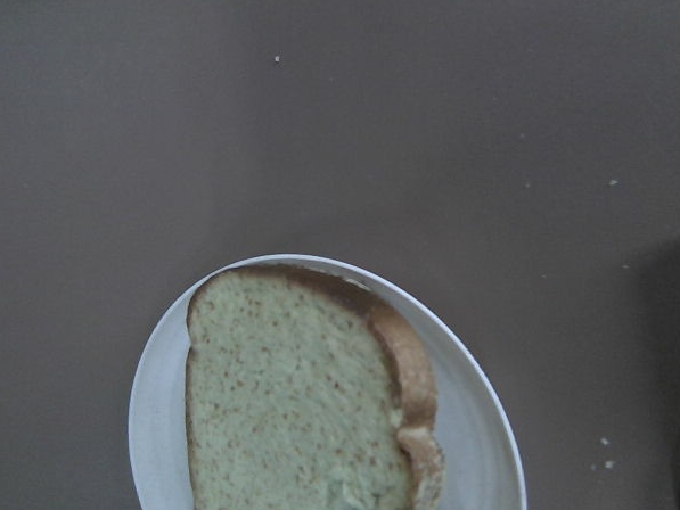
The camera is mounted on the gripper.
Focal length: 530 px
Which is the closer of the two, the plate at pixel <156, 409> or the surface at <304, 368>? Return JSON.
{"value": "surface at <304, 368>"}

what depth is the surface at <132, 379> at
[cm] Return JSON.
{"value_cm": 32.2}

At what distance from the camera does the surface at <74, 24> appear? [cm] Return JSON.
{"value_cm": 31.9}

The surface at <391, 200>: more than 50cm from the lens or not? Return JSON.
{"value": false}

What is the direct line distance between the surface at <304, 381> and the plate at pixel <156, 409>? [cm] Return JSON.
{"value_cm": 12.4}

